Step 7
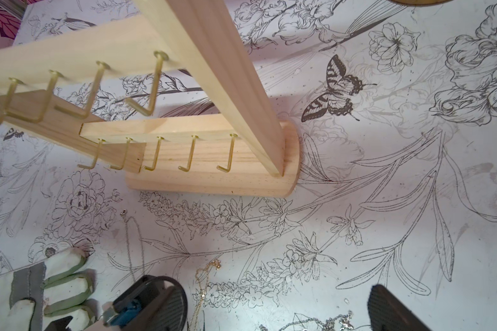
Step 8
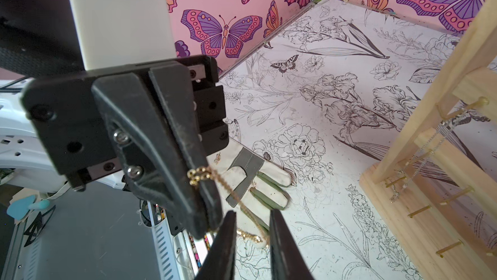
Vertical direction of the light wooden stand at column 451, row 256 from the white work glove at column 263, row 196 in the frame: down
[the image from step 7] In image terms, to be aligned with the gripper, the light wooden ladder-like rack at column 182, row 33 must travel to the right.
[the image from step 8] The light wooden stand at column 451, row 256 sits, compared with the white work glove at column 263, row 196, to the right in the photo.
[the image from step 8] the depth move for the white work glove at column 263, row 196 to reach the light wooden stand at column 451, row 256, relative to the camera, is closer
